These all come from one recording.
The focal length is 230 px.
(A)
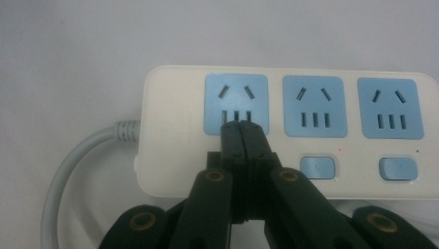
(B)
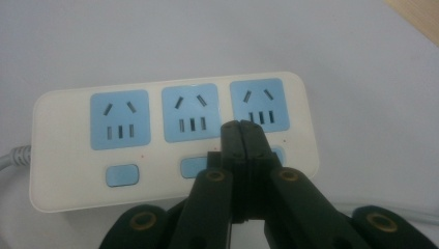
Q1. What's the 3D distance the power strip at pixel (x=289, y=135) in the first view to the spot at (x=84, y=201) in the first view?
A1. roughly 12.8 centimetres

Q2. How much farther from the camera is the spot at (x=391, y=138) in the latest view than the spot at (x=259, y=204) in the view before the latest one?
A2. 9.4 centimetres

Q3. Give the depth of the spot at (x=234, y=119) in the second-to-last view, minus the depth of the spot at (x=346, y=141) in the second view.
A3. -5.1 centimetres

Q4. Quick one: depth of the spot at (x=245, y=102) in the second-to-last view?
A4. roughly 12.1 centimetres

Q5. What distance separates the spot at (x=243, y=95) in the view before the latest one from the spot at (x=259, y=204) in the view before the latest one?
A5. roughly 6.1 centimetres

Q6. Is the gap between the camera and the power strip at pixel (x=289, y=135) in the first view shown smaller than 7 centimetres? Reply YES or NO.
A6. NO

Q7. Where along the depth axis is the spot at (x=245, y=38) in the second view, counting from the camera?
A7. roughly 18.3 centimetres

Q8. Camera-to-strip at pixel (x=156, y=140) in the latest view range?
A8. roughly 13.1 centimetres

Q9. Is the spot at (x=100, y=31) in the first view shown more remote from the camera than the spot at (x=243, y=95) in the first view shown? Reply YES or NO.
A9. YES

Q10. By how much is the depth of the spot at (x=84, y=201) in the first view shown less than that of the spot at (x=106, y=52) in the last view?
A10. 3.5 centimetres

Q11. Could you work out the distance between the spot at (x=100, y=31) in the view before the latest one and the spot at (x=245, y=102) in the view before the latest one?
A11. roughly 11.9 centimetres

